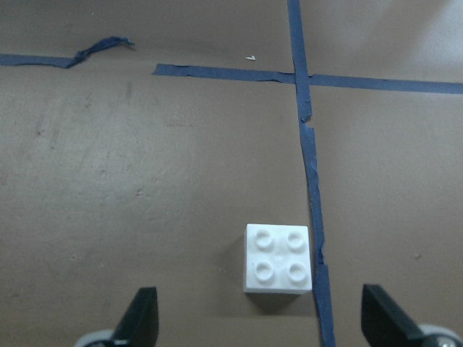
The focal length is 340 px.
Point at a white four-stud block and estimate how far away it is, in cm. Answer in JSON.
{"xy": [277, 249], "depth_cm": 16.7}
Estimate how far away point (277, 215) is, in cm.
19.7
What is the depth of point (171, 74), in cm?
23.4
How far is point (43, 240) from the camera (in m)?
0.180
